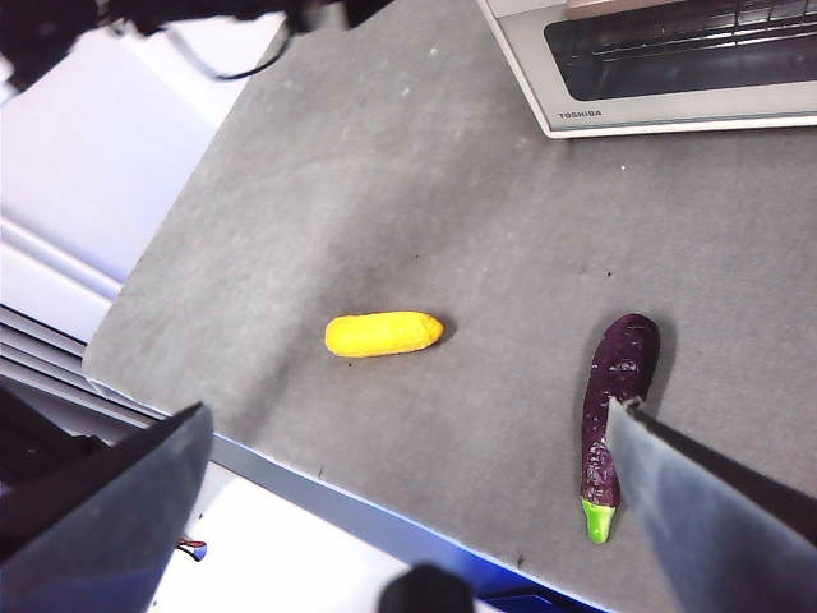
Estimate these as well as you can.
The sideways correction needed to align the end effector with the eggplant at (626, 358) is 15.7 centimeters right.
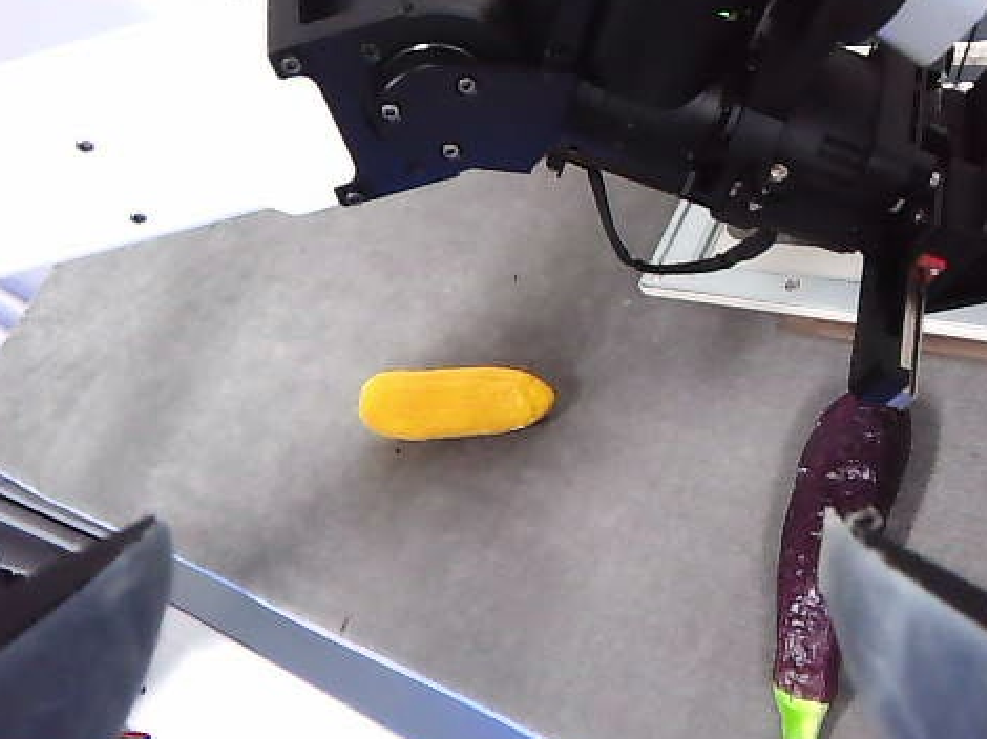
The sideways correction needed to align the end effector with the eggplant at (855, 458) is 15.8 centimeters right.
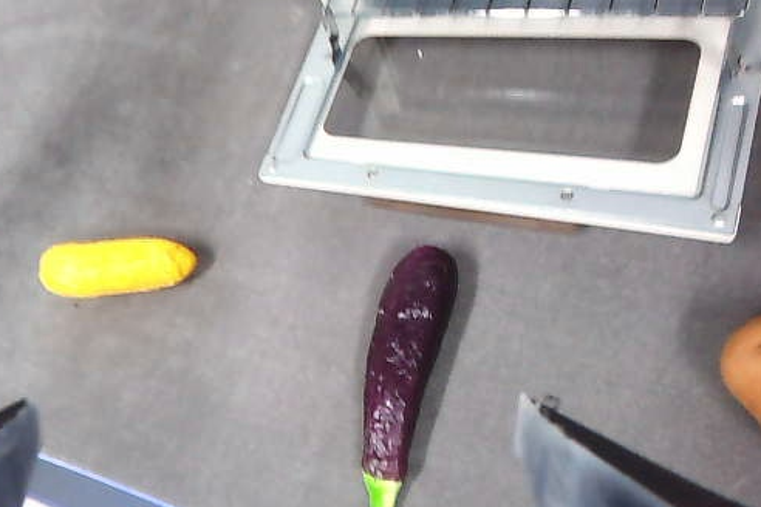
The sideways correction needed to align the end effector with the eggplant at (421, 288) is 8.3 centimeters right.
